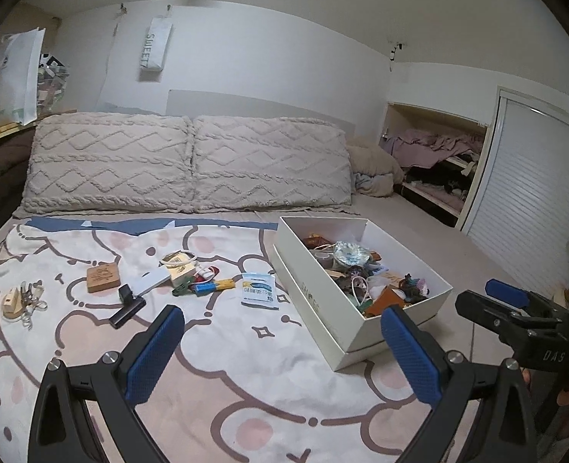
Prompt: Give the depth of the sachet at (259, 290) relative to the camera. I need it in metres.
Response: 0.435

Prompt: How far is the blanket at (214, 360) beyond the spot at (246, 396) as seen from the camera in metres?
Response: 0.040

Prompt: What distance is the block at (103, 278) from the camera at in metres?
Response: 0.351

